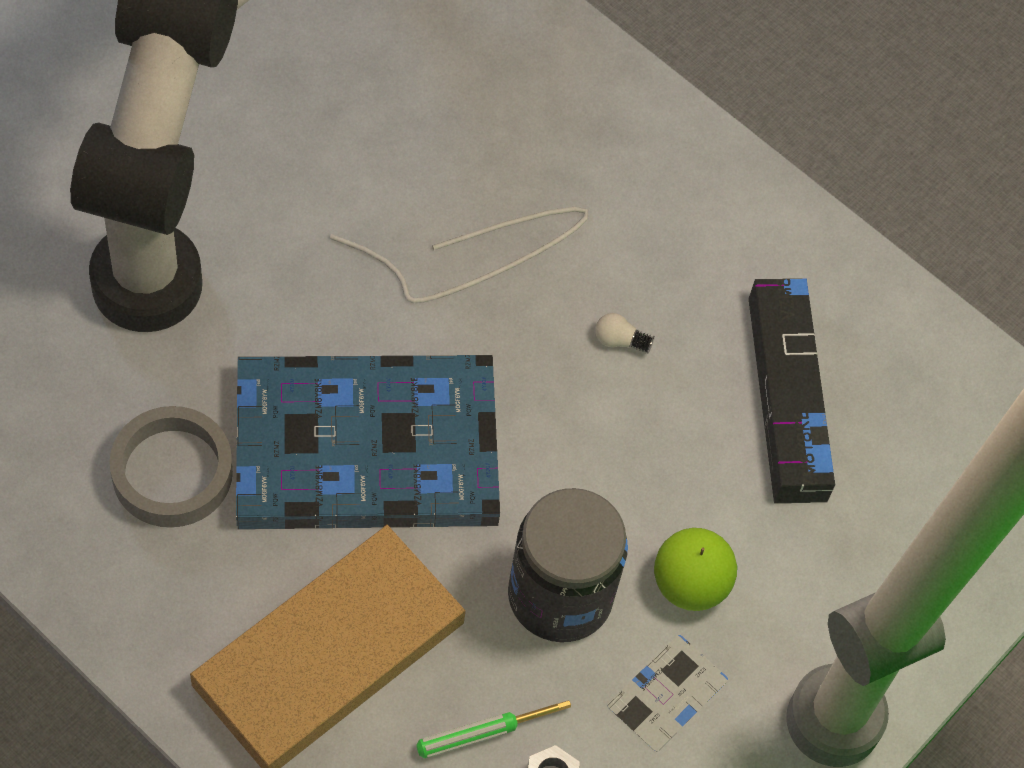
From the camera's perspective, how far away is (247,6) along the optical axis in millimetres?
2083

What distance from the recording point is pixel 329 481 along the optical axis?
1.84 m

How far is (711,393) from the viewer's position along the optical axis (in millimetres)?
1933

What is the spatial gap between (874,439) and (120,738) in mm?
1107

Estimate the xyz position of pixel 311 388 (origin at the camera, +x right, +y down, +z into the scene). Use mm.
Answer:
(-164, 4, 1880)

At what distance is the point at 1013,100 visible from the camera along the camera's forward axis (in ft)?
10.37

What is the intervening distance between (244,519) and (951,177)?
1.55 metres

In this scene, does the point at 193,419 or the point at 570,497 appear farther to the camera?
the point at 193,419

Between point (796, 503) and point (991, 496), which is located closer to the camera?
point (991, 496)

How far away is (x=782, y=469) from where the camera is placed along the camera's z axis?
186.5 cm

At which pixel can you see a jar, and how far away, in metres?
(567, 565), 1.719 metres

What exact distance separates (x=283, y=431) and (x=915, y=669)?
1.775ft

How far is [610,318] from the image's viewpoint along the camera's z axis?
192.7cm

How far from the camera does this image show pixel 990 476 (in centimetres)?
133.9

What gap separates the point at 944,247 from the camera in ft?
9.98

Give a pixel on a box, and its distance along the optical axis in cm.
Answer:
[791, 391], 189.9 cm

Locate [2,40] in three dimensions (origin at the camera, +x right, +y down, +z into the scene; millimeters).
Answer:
(-454, -306, 2047)

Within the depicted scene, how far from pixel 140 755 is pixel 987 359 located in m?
1.16

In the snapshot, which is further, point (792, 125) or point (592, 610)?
point (792, 125)
